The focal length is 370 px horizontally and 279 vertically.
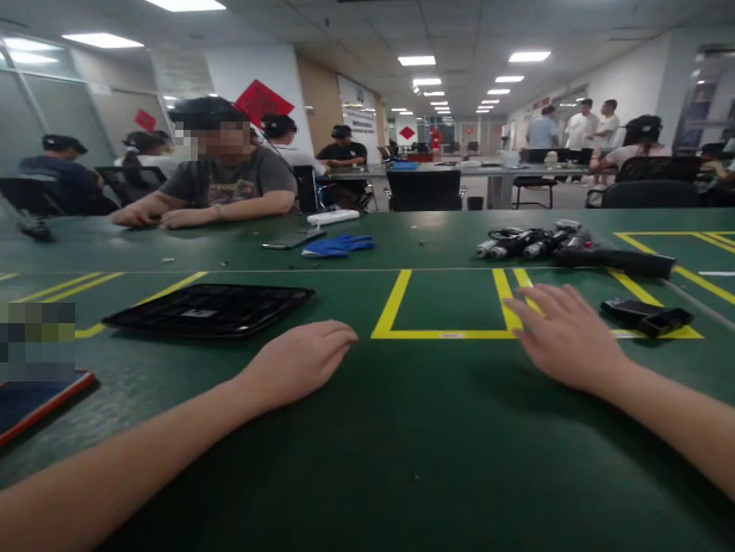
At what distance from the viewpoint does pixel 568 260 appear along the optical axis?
63.0cm

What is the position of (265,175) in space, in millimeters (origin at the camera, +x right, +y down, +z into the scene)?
(-369, -510, 1466)

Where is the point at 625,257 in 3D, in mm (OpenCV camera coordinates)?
(442, -41, 565)

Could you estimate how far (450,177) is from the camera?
6.725ft

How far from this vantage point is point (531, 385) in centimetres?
35.1

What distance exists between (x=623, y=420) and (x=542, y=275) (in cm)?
38.1

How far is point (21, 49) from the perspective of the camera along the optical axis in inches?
213.91

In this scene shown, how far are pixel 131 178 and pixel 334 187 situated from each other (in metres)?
1.497

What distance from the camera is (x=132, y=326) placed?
575 mm

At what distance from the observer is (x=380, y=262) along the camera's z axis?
0.754 meters

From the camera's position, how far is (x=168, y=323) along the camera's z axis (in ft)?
1.858

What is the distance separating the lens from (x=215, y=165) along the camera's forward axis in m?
1.562

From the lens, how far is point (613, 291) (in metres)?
0.523

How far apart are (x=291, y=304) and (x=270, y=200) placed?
888mm

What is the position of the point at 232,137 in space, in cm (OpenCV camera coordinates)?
(-46.2, -65.3, 137.3)

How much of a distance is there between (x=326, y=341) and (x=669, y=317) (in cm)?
40.1

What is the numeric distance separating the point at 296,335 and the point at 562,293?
28.0cm
